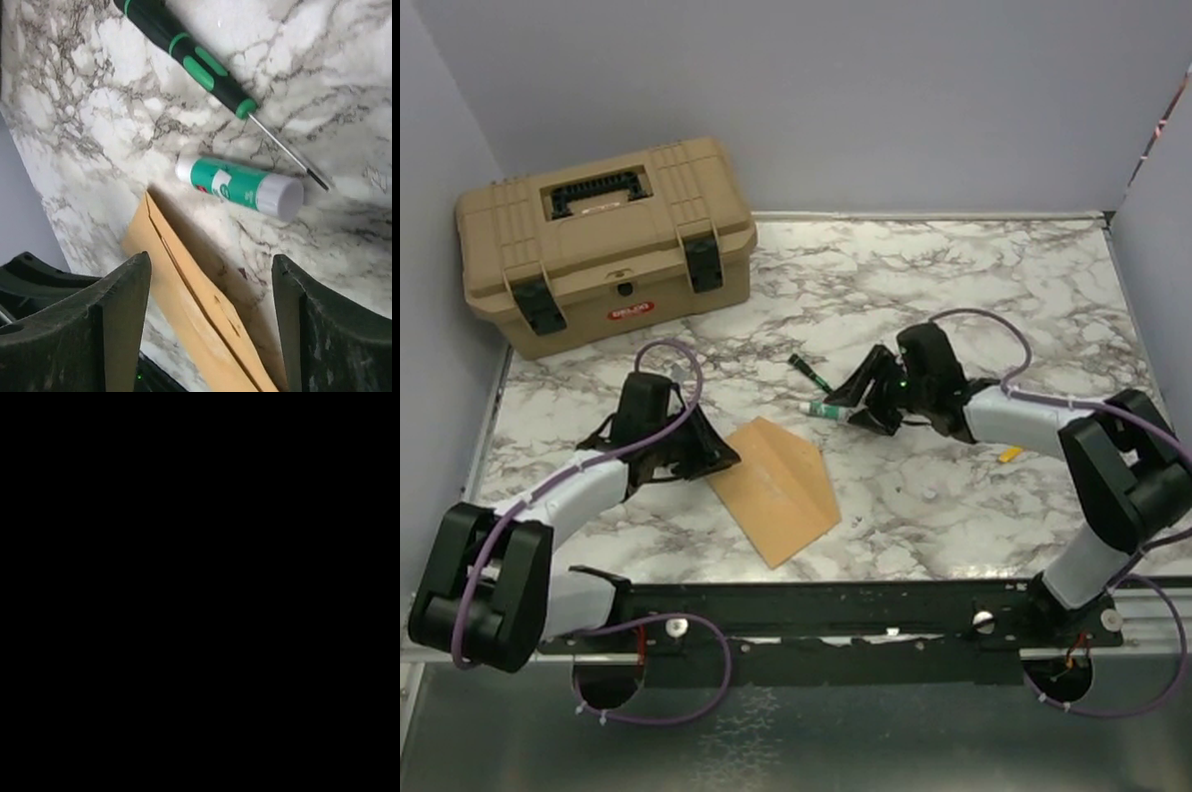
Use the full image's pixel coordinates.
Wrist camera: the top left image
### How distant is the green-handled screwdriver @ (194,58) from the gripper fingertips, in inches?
Approximately 4 in.

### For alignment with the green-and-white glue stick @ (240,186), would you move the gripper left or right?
Right.

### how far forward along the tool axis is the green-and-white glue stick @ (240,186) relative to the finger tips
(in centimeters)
Approximately 4 cm.

